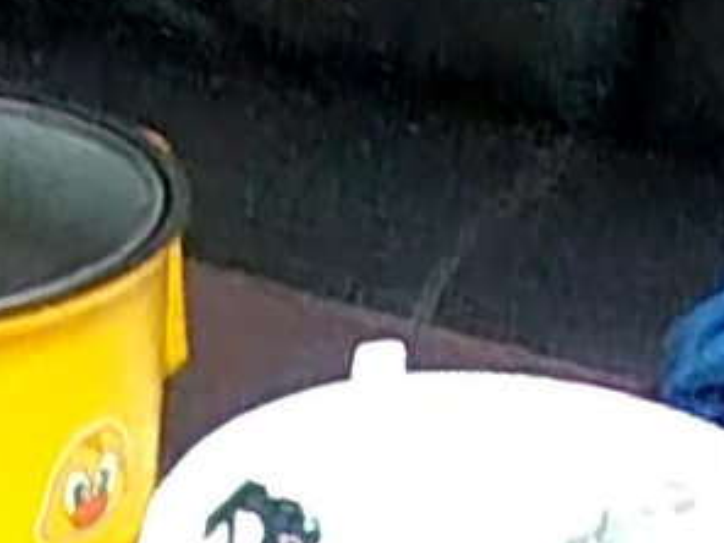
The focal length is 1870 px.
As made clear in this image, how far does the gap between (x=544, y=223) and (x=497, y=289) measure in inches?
2.73

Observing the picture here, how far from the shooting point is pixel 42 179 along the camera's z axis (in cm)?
55.6

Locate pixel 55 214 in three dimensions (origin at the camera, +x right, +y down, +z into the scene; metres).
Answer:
(-0.091, -0.017, 0.559)

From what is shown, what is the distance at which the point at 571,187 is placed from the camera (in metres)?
0.51

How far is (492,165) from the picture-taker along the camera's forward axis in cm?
53.0

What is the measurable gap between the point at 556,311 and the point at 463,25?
17.2 centimetres

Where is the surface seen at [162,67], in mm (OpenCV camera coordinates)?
(-71, -73, 673)

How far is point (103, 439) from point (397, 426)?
152mm

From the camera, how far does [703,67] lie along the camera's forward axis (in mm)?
400

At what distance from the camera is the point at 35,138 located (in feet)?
1.82

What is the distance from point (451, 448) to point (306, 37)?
15.4cm

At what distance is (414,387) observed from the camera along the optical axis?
62.3cm

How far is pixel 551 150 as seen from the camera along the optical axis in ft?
1.60

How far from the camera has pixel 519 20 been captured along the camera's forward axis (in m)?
0.44

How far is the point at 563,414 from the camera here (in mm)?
621

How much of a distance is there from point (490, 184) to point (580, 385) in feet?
0.33

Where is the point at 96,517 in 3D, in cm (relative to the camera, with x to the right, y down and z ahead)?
(-7.2, 6.6, 50.2)
